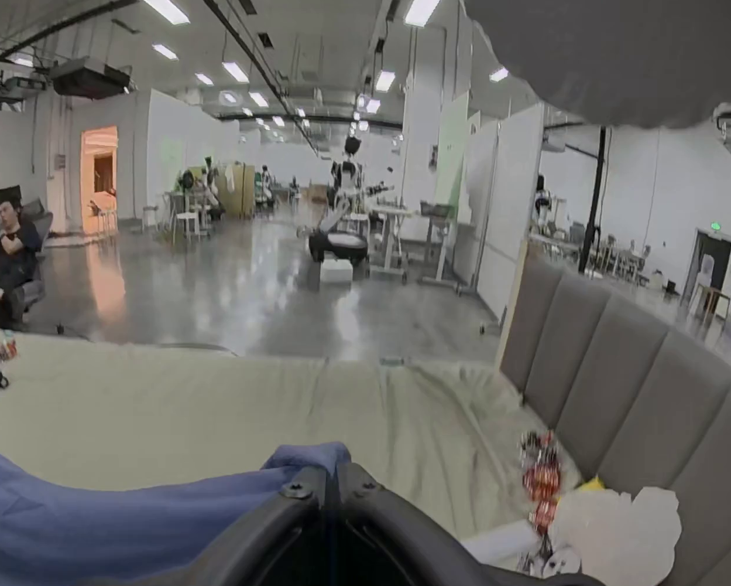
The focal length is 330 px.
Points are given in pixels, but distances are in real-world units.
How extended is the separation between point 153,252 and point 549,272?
4.795 m

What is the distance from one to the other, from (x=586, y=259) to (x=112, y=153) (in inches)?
304.49

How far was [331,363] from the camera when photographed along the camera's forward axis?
901mm

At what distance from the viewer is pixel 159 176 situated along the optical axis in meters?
5.409

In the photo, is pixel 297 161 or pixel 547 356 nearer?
pixel 547 356

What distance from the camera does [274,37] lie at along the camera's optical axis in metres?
5.403

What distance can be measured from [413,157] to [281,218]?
108.31 inches

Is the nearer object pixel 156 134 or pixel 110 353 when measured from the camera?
pixel 110 353

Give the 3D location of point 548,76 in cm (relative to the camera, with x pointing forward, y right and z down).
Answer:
(72.2, 51.7, -61.0)

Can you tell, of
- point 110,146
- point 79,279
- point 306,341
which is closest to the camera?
point 306,341

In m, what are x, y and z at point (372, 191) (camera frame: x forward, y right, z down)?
(3.798, 0.092, -1.189)

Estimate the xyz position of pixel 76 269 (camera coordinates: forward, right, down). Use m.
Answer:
(3.156, -3.625, -0.397)

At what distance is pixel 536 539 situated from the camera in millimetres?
397

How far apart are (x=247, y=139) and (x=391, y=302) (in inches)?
207.45

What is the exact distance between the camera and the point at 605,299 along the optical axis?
565 millimetres

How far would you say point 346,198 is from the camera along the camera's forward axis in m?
3.840

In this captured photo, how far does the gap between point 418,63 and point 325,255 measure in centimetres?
399.1

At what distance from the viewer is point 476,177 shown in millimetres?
3475

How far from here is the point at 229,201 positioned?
6.124 meters

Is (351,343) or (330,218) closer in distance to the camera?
(351,343)

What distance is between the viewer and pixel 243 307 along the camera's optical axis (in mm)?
2520

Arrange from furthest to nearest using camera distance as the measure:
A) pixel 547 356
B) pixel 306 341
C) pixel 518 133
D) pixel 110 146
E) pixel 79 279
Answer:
1. pixel 110 146
2. pixel 79 279
3. pixel 518 133
4. pixel 306 341
5. pixel 547 356

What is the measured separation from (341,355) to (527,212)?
1.707 metres
